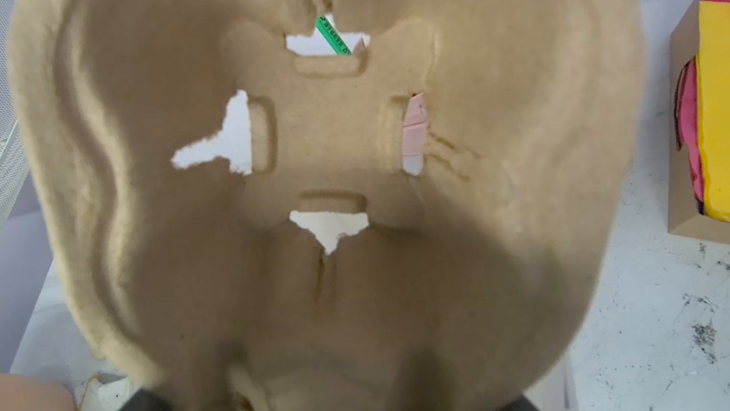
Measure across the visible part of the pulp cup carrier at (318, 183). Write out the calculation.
Actual size ≈ 9.7 cm
Edge pixels: (36, 183), (623, 183)
Apparent size = 623 - 36 = 587 px
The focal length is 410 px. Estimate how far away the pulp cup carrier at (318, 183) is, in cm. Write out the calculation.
Distance from the camera = focal length · actual size / apparent size = 410 · 9.7 / 587 = 6.8 cm
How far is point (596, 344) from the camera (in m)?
0.357
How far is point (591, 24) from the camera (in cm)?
6.0
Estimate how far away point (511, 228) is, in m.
0.072
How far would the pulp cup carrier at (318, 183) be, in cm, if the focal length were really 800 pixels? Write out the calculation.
Distance from the camera = focal length · actual size / apparent size = 800 · 9.7 / 587 = 13.2 cm
